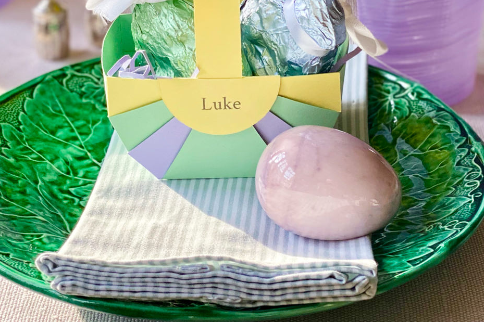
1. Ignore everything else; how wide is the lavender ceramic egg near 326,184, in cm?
About 4.7 cm
